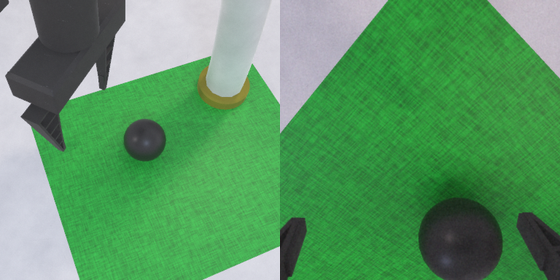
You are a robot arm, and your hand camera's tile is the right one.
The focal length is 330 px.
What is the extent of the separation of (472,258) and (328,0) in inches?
8.03

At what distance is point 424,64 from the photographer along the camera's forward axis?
23.8 cm

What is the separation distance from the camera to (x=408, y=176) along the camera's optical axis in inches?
10.98

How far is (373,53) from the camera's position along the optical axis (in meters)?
0.232

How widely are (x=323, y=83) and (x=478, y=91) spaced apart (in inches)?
4.59

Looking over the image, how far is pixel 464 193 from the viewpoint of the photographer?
0.947ft

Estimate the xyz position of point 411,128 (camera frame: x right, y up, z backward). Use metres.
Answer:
(-0.007, 0.010, -0.259)

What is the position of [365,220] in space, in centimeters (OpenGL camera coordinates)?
(-5.0, -7.4, -29.7)

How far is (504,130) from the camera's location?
264mm

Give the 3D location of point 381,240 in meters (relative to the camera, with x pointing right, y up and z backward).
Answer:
(-0.037, -0.095, -0.308)

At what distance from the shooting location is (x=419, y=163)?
0.898ft

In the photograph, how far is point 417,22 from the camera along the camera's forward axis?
0.225 metres

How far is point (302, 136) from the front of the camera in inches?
10.15

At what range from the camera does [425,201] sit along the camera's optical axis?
29.1 centimetres
